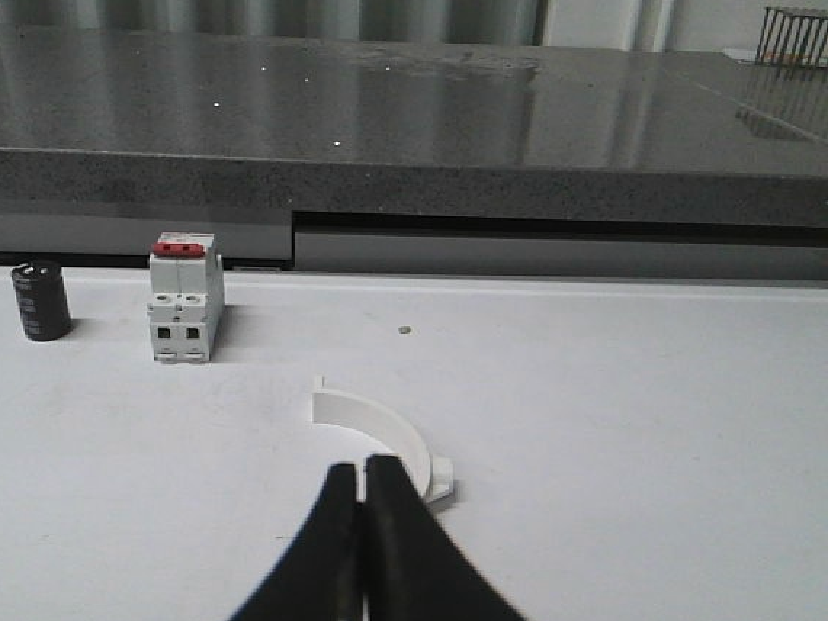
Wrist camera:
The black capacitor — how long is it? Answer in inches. 2.1 inches
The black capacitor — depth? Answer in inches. 18.4 inches
